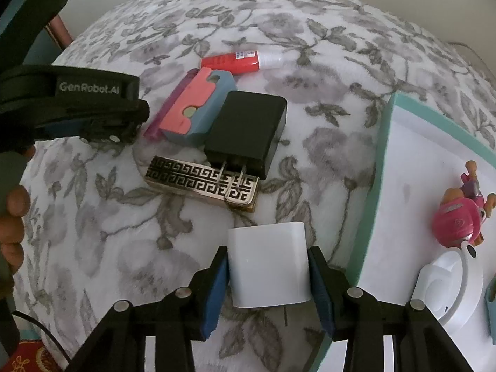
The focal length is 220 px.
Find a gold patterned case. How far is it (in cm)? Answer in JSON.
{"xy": [201, 182], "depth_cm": 13.2}
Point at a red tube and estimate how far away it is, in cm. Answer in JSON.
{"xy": [239, 61], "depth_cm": 16.4}
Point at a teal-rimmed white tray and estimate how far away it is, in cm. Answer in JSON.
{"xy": [383, 152], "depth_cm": 11.9}
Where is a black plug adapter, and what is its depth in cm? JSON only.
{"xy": [246, 133], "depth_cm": 12.5}
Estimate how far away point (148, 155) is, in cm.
15.8
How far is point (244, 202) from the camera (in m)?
0.126
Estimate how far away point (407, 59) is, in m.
0.185
